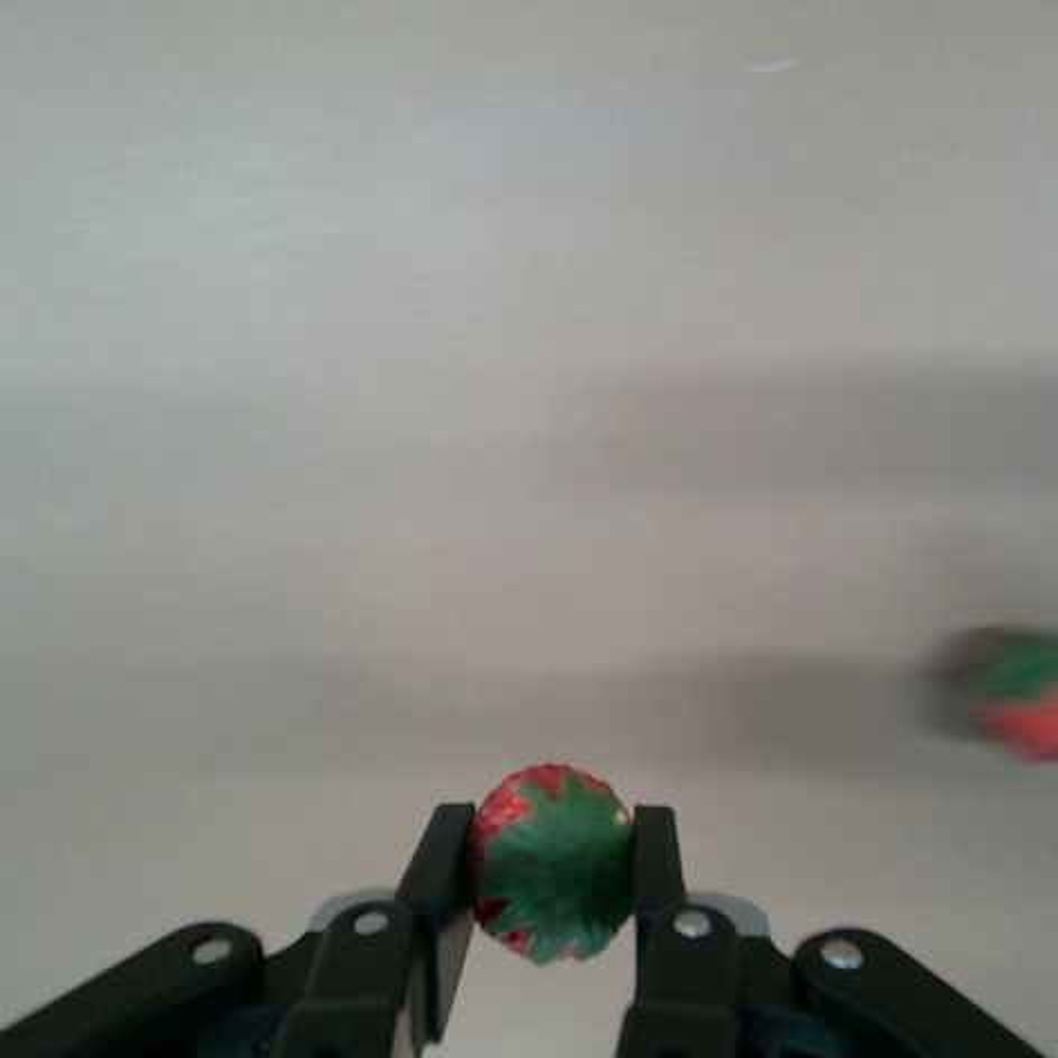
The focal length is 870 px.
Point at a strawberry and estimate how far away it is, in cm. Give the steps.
Location: (552, 828)
Endpoints: (550, 765), (550, 962)
Span in pixels = 962 - 765 = 197 px
Actual span ≈ 3.1 cm
Distance from the camera = focal length · actual span / span in pixels = 870 · 3.1 / 197 = 13.7 cm
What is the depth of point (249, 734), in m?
0.264
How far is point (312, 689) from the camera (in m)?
0.258
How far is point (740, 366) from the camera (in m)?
0.223
